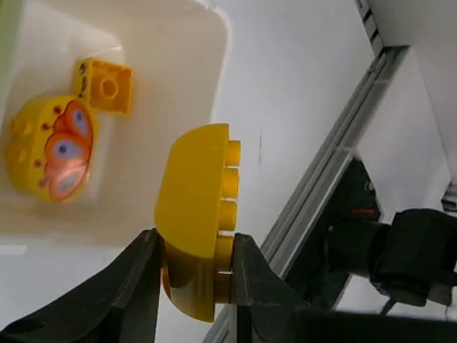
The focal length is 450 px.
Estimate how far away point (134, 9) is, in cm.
26.6
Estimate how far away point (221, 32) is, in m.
0.260
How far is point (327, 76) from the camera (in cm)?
49.2
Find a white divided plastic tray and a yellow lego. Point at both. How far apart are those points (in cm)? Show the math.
White divided plastic tray: at (78, 0), depth: about 26.8 cm
Yellow lego: at (55, 127), depth: about 25.7 cm
Gap across the image: about 7.8 cm
Depth gap = 26.8 - 25.7 = 1.1 cm
Total distance = sqrt(gap across the image^2 + depth gap^2) = sqrt(7.8^2 + 1.1^2) = 7.9 cm
